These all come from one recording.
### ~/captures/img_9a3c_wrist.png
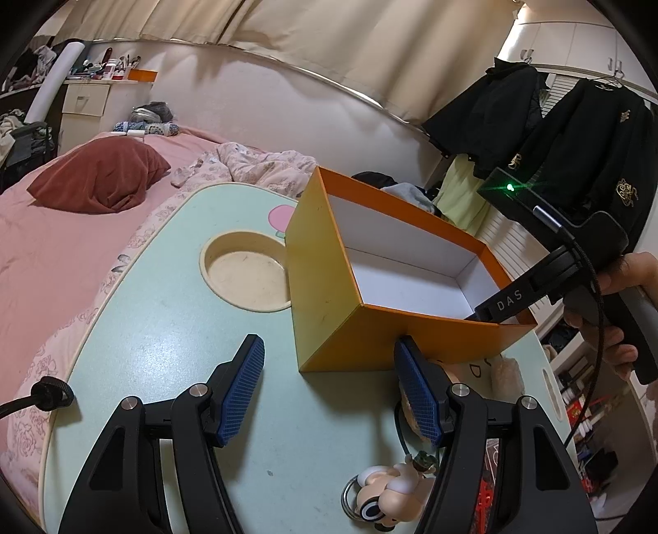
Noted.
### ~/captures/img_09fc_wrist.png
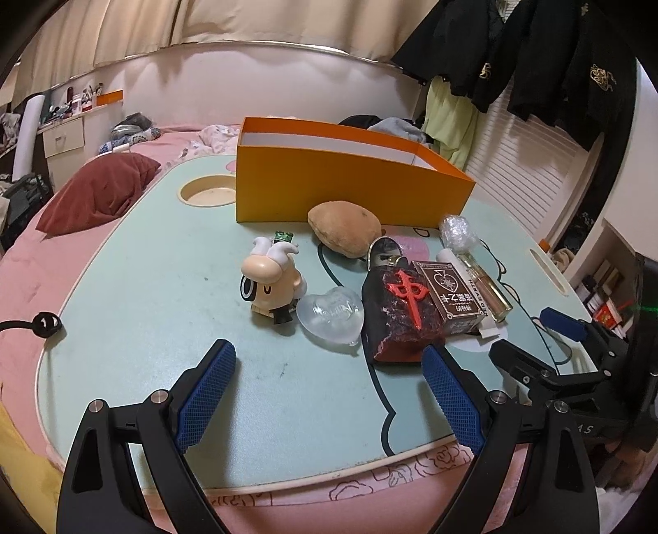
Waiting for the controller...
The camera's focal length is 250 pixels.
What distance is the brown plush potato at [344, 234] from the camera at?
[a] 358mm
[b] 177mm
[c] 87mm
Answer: b
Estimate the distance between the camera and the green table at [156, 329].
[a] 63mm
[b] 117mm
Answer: b
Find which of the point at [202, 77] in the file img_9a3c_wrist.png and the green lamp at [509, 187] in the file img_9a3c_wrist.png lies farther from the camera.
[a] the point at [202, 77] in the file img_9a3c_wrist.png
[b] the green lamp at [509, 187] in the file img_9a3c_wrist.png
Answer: a
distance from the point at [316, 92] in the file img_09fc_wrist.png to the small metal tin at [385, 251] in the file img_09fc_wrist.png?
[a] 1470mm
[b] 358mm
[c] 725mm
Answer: a
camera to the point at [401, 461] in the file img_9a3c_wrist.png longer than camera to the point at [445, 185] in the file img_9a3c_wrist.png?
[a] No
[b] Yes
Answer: a
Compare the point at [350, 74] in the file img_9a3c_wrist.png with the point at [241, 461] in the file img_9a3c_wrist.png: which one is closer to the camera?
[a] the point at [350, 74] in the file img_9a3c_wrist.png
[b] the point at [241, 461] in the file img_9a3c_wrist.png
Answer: b
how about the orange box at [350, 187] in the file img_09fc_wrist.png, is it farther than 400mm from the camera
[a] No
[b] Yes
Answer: a
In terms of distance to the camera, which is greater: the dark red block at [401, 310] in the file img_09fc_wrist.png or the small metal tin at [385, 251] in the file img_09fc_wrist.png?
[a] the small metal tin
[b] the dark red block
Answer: a
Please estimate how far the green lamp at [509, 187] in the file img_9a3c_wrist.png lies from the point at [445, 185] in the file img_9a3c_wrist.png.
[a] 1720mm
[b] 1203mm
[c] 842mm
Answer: b
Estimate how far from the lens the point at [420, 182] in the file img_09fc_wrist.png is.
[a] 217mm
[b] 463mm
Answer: a
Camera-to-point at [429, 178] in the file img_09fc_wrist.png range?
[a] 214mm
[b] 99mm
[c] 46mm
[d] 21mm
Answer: a
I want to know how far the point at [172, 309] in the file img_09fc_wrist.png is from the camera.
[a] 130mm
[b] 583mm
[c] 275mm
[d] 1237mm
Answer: a
